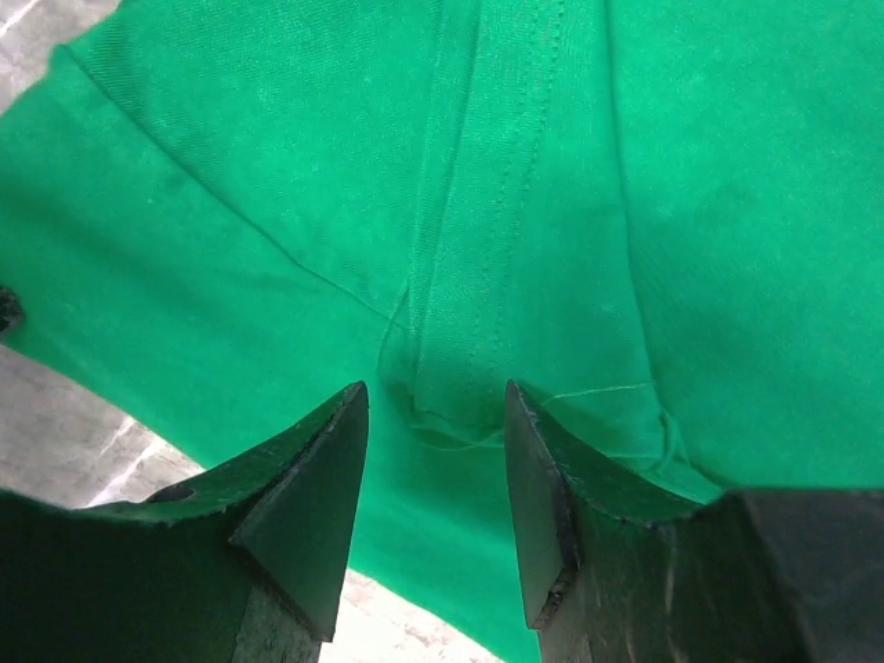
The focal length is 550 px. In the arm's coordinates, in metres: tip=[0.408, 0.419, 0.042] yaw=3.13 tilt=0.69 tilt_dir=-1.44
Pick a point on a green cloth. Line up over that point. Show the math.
Green cloth: pixel (612, 206)
Spot straight below the gripper: (442, 380)
Gap right in the picture ~ 0.048 m
Gap up in the picture ~ 0.052 m
Picture right, in the arm's axes = (cos(yaw), sin(yaw)) = (cos(3.13), sin(3.13)) = (-1.000, 0.012)
Picture up, in the arm's axes = (-sin(yaw), cos(yaw)) = (-0.012, -1.000)
Move = gap right * picture right + gap up * picture up = 0.048 * (-1.000, 0.012) + 0.052 * (-0.012, -1.000) = (-0.049, -0.051) m
Target = tip + move = (0.408, 0.419) + (-0.049, -0.051) = (0.359, 0.368) m
Distance to move = sqrt((-0.049)**2 + (-0.051)**2) = 0.071 m
Already lined up (within 0.02 m)? 0.071 >= 0.02, so no
